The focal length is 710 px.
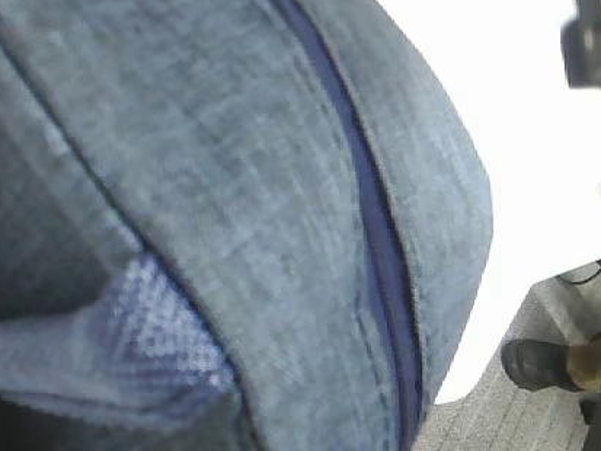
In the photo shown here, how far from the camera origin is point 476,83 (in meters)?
0.58

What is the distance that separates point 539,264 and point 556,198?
78mm

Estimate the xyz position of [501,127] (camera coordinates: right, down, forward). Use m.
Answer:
(0.160, -0.079, 0.578)

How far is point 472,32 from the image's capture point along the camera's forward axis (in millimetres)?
608

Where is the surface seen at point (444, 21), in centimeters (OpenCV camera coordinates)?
(11.8, -16.7, 58.9)

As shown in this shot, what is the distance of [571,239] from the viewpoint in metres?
1.04

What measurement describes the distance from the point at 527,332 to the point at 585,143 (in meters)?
0.97

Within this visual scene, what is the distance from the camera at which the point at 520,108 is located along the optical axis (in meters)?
0.61

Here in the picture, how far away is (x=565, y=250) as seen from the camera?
1.05 metres

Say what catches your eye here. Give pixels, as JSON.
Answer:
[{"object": "handle", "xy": [95, 346]}, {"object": "zipper", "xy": [364, 186]}]

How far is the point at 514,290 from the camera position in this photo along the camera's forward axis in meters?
0.51

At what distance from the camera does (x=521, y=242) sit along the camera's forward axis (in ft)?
1.75

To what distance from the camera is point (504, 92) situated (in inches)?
23.75
